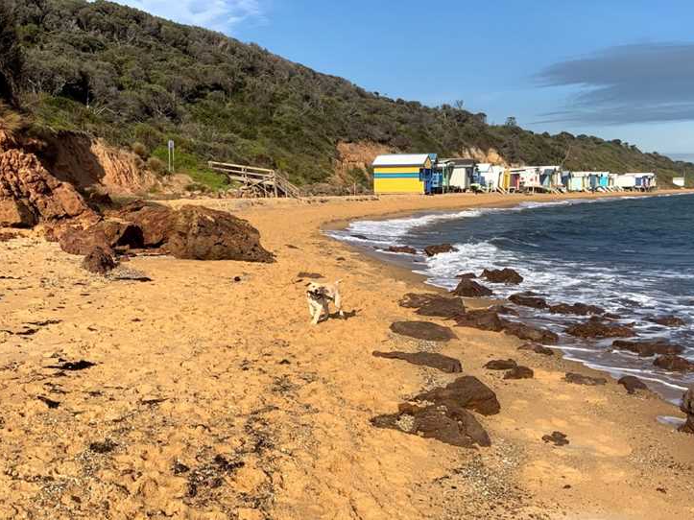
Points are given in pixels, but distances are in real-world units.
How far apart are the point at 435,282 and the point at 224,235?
204 inches

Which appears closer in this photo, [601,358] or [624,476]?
[624,476]

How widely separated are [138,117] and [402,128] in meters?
41.5

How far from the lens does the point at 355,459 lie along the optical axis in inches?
177

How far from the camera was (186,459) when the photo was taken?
162 inches

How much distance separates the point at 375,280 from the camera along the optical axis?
13032mm

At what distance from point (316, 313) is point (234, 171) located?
2749cm

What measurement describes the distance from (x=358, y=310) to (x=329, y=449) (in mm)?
5325

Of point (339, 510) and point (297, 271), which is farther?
point (297, 271)

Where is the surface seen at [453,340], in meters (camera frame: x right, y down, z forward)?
(1.62, 1.22, 8.47)

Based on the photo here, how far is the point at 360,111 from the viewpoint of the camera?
7092 centimetres

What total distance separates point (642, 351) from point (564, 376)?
2.09m

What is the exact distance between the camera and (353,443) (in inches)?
187

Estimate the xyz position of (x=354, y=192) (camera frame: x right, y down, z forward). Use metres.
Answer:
(0.65, -5.63, 46.50)

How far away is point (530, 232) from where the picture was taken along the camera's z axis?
27.4 meters

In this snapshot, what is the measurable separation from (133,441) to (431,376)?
11.8 ft

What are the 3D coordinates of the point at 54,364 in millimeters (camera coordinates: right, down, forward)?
(-2853, 1016, 5557)

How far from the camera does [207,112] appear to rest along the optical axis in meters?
48.3

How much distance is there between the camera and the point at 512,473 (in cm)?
458

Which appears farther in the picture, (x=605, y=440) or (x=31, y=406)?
(x=605, y=440)

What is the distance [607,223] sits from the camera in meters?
35.5

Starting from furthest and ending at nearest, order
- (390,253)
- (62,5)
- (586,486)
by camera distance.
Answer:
1. (62,5)
2. (390,253)
3. (586,486)

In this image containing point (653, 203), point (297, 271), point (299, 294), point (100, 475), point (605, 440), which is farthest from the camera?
point (653, 203)
